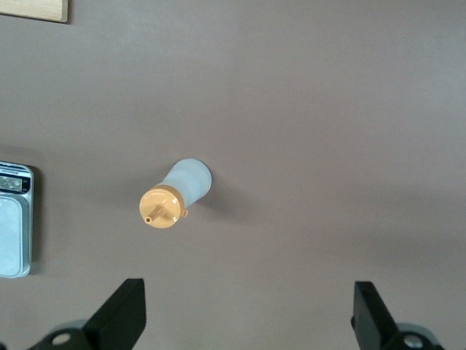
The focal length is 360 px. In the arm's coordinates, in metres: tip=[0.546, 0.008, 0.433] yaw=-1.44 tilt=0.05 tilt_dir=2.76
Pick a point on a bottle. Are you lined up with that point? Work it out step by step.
Bottle: pixel (177, 195)
Going straight down, the gripper lands at: (273, 152)
Offset right in the image ≈ -0.118 m
Offset up in the image ≈ -0.032 m
Image right, in the arm's axes = (cos(yaw), sin(yaw)) = (cos(-1.44), sin(-1.44)) = (0.130, -0.991)
Image up, in the arm's axes = (-sin(yaw), cos(yaw)) = (0.991, 0.130)
Move = offset right × image right + offset up × image up = -0.118 × (0.130, -0.991) + (-0.032) × (0.991, 0.130) = (-0.047, 0.113) m
Goal = tip + move = (0.546, 0.008) + (-0.047, 0.113) = (0.499, 0.121) m
Distance to move = √((-0.047)² + 0.113²) = 0.122 m
Lined up (within 0.02 m)? 0.122 ≥ 0.02, so no
